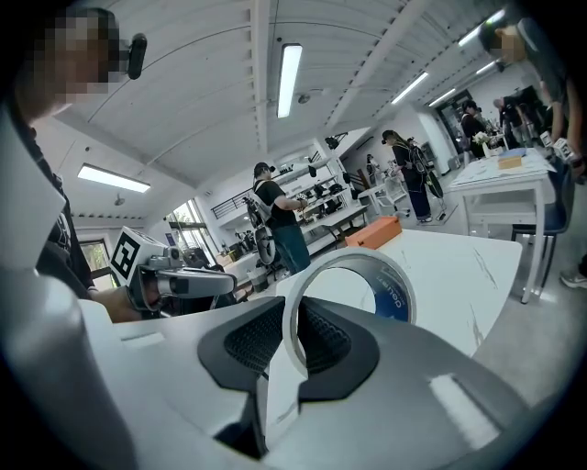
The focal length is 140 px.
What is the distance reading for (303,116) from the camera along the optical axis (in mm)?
2536

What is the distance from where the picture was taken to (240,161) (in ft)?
10.14

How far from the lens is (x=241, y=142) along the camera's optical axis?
100.00 inches

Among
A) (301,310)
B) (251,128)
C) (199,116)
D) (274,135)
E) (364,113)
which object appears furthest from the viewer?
(364,113)

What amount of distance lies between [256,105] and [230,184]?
142.25 inches

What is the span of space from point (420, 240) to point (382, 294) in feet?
1.72

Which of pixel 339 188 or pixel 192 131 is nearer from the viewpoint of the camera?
pixel 192 131

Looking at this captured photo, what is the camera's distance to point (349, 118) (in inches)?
128.33

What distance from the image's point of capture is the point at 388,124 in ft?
11.62

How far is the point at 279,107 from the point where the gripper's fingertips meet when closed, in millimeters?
2369

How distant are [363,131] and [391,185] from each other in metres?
3.23

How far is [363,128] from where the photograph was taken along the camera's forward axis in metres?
3.58

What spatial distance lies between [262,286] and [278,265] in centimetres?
70.9

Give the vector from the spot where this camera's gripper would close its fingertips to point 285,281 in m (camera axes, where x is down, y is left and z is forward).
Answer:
(0.227, 0.039, 0.622)

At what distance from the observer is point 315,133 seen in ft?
10.68

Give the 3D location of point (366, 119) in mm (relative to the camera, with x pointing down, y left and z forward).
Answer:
(-3564, -2337, 3487)

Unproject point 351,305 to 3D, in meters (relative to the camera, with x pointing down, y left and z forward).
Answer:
(0.219, -0.167, 0.358)

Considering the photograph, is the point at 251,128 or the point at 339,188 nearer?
the point at 251,128

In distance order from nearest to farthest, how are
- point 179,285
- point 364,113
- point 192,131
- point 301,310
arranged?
point 301,310 → point 179,285 → point 192,131 → point 364,113

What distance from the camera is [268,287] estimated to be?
2590mm

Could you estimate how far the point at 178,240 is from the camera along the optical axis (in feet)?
13.55

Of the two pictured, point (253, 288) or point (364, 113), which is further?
point (364, 113)

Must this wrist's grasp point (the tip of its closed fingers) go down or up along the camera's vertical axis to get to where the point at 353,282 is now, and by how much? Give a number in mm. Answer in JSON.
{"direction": "down", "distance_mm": 133}

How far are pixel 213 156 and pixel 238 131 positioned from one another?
76.7 centimetres

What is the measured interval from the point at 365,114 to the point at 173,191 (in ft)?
18.85

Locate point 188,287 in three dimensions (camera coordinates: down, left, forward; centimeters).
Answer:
(7.1, 13.0, 14.0)

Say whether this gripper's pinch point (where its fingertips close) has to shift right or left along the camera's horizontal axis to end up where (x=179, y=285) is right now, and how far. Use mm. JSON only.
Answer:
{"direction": "left", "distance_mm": 134}
